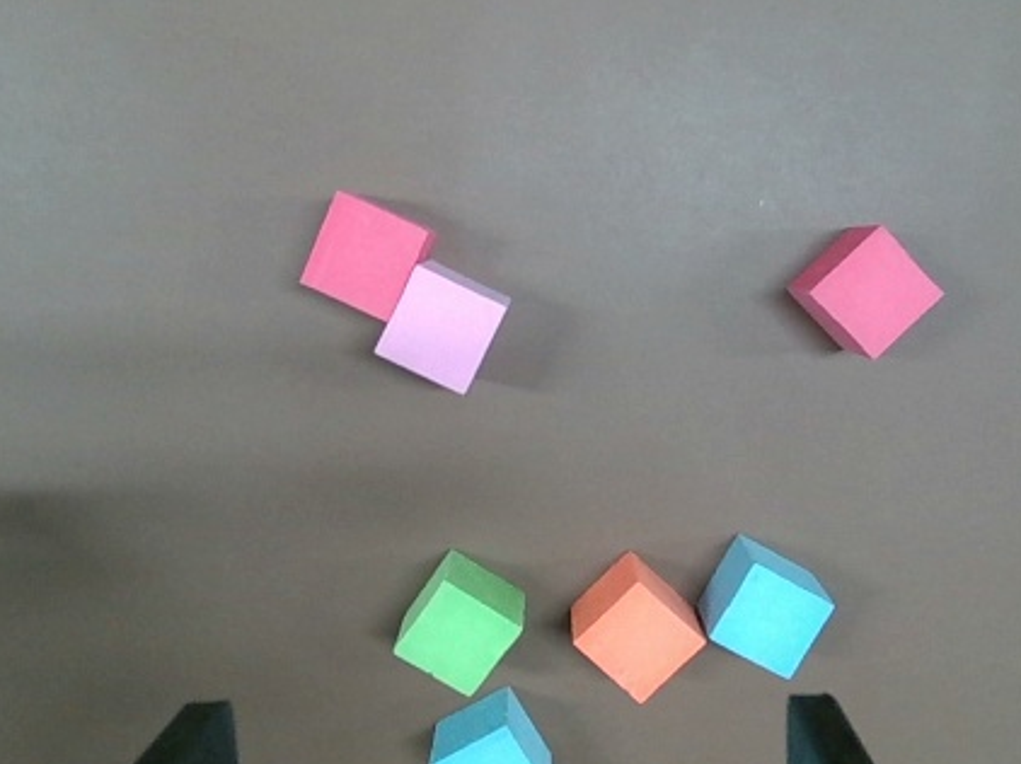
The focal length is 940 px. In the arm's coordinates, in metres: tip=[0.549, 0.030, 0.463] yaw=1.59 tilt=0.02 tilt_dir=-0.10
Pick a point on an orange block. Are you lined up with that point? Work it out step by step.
Orange block: pixel (632, 624)
Where the gripper would land: (555, 365)
Offset right in the picture ~ 0.047 m
Offset up in the picture ~ -0.159 m
Picture right, in the arm's axes = (cos(yaw), sin(yaw)) = (cos(1.59), sin(1.59)) = (-0.019, 1.000)
Picture up, in the arm's axes = (-sin(yaw), cos(yaw)) = (-1.000, -0.019)
Move = offset right * picture right + offset up * picture up = 0.047 * (-0.019, 1.000) + (-0.159) * (-1.000, -0.019) = (0.158, 0.050) m
Target = tip + move = (0.549, 0.030) + (0.158, 0.050) = (0.707, 0.080) m
Length of the move = sqrt(0.158**2 + 0.050**2) = 0.166 m
Lined up (within 0.02 m)? 0.166 >= 0.02, so no
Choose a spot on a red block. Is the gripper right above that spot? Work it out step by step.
Red block: pixel (368, 250)
Where the gripper would land: (555, 365)
Offset right in the picture ~ -0.108 m
Offset up in the picture ~ 0.079 m
Picture right, in the arm's axes = (cos(yaw), sin(yaw)) = (cos(1.59), sin(1.59)) = (-0.019, 1.000)
Picture up, in the arm's axes = (-sin(yaw), cos(yaw)) = (-1.000, -0.019)
Move = offset right * picture right + offset up * picture up = -0.108 * (-0.019, 1.000) + 0.079 * (-1.000, -0.019) = (-0.077, -0.110) m
Target = tip + move = (0.549, 0.030) + (-0.077, -0.110) = (0.472, -0.080) m
Length of the move = sqrt((-0.077)**2 + (-0.110)**2) = 0.134 m
Lined up (within 0.02 m)? 0.134 >= 0.02, so no
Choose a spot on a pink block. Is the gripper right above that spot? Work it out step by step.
Pink block: pixel (864, 291)
Where the gripper would land: (555, 365)
Offset right in the picture ~ 0.187 m
Offset up in the picture ~ 0.050 m
Picture right, in the arm's axes = (cos(yaw), sin(yaw)) = (cos(1.59), sin(1.59)) = (-0.019, 1.000)
Picture up, in the arm's axes = (-sin(yaw), cos(yaw)) = (-1.000, -0.019)
Move = offset right * picture right + offset up * picture up = 0.187 * (-0.019, 1.000) + 0.050 * (-1.000, -0.019) = (-0.054, 0.186) m
Target = tip + move = (0.549, 0.030) + (-0.054, 0.186) = (0.495, 0.216) m
Length of the move = sqrt((-0.054)**2 + 0.186**2) = 0.194 m
Lined up (within 0.02 m)? 0.194 >= 0.02, so no
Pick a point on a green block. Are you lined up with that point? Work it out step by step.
Green block: pixel (460, 624)
Where the gripper would land: (555, 365)
Offset right in the picture ~ -0.061 m
Offset up in the picture ~ -0.156 m
Picture right, in the arm's axes = (cos(yaw), sin(yaw)) = (cos(1.59), sin(1.59)) = (-0.019, 1.000)
Picture up, in the arm's axes = (-sin(yaw), cos(yaw)) = (-1.000, -0.019)
Move = offset right * picture right + offset up * picture up = -0.061 * (-0.019, 1.000) + (-0.156) * (-1.000, -0.019) = (0.157, -0.058) m
Target = tip + move = (0.549, 0.030) + (0.157, -0.058) = (0.706, -0.028) m
Length of the move = sqrt(0.157**2 + (-0.058)**2) = 0.167 m
Lined up (within 0.02 m)? 0.167 >= 0.02, so no
